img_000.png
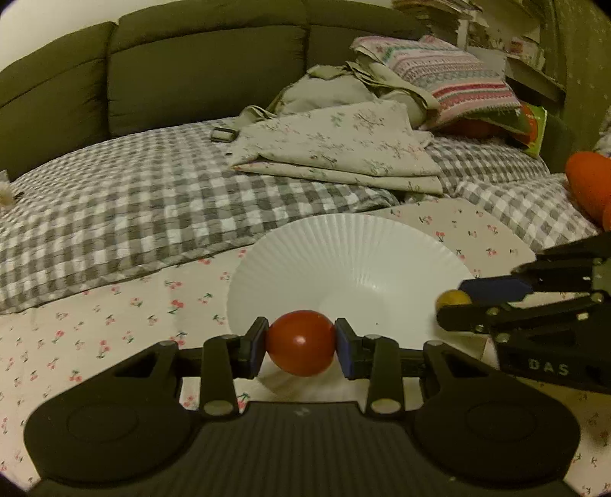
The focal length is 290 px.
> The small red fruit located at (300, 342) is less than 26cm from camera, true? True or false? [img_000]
true
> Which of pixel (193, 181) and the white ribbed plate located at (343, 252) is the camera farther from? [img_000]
pixel (193, 181)
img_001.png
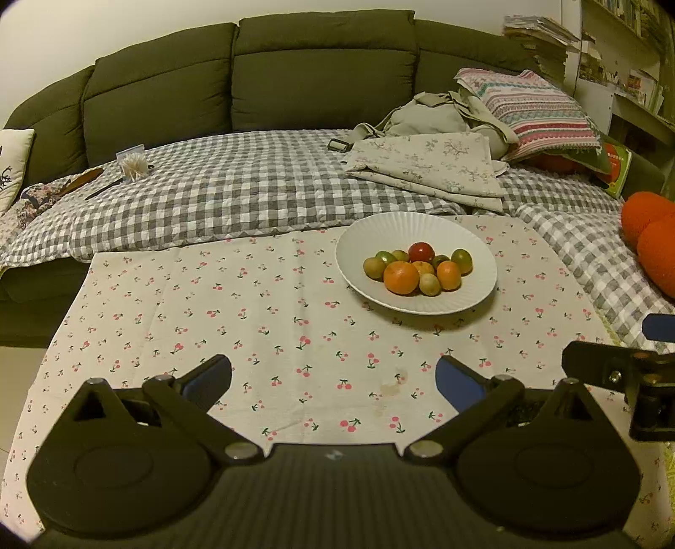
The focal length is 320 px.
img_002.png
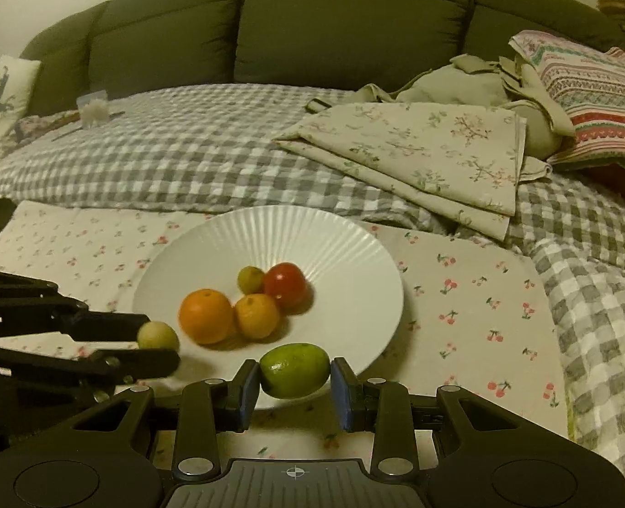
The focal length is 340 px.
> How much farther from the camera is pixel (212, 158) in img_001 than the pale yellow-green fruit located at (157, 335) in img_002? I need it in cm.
47.8cm
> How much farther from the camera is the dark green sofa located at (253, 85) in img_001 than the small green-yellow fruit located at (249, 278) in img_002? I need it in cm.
52.4cm
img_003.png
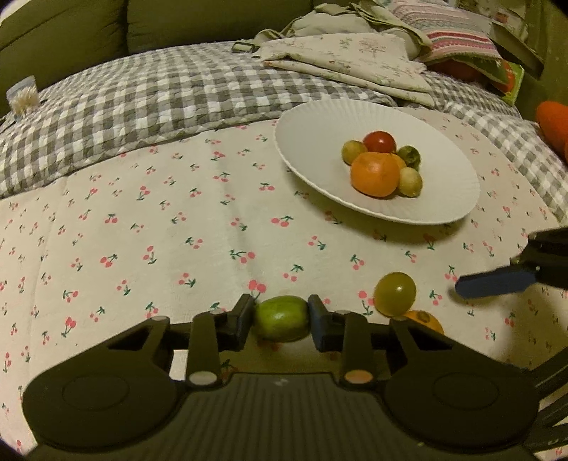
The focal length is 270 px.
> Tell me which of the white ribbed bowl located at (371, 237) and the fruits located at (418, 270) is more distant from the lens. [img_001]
the white ribbed bowl
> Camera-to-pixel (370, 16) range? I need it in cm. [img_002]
about 65.1cm
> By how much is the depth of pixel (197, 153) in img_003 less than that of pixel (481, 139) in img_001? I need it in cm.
30.7cm
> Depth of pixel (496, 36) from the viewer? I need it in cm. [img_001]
about 78.3cm
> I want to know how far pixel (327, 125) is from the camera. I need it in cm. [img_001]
about 84.9cm
